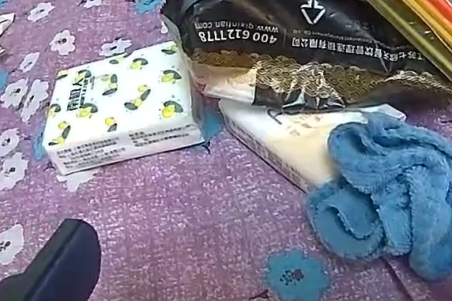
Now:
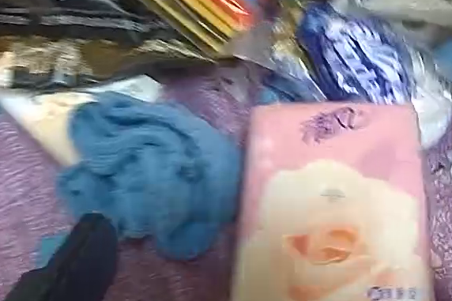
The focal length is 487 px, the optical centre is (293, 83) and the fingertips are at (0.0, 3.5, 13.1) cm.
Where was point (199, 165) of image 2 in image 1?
out of view
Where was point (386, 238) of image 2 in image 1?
out of view
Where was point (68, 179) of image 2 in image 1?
[323, 196]
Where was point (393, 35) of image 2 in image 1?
out of view
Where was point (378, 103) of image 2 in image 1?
out of view
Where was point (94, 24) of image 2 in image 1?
[344, 49]
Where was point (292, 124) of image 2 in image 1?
out of view
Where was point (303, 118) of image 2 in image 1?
out of view
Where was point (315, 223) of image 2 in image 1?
out of view
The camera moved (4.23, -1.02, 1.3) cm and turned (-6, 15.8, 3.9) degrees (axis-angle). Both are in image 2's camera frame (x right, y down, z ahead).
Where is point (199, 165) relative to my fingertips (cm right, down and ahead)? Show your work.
In image 1: out of view, so can't triangulate
Estimated depth ≈ 14.5 cm
Right of the camera = (x − centre x) × depth / focal length = (199 − 293) × 14.5 / 487 = -2.8 cm
Down from the camera = (y − centre y) × depth / focal length = (165 − 83) × 14.5 / 487 = 2.4 cm
From the fingertips = (right, down, depth) − fingertips = (-2.8, 2.4, 14.5) − (0.0, 3.5, 13.1) = (-2.8, -1.1, 1.4) cm
If I closed now, would that point be between the fingertips? no
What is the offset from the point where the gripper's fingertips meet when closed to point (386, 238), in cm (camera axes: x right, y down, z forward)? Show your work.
In image 1: out of view, so can't triangulate
Estimated depth ≈ 12.9 cm
Right of the camera ≈ 2.6 cm
Down from the camera ≈ 4.3 cm
From the fingertips = (right, down, depth) − fingertips = (2.6, 4.3, 12.9) − (0.0, 3.5, 13.1) = (2.6, 0.8, -0.2) cm
If I closed now, would that point be between the fingertips? maybe
